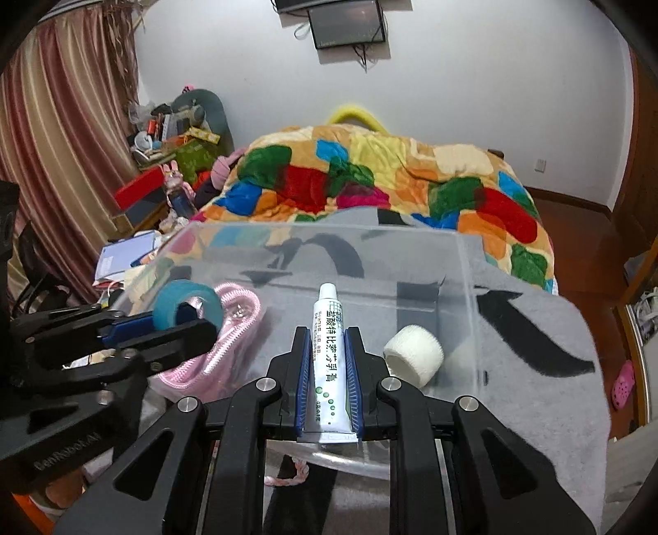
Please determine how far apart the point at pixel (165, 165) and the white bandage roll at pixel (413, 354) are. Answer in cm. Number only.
125.6
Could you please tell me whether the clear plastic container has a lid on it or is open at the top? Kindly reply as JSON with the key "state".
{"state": "open"}
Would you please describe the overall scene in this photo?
This is a bedroom seen from a gripper's camera, with black gripper jaws holding a small tube above a see-through container on a bed. A colourful patchwork cover lies further back on the bed, with striped curtains and a pile of assorted belongings to the left. A plain pale wall and a dark reddish floor can be seen beyond.
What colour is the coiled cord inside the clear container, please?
Pink.
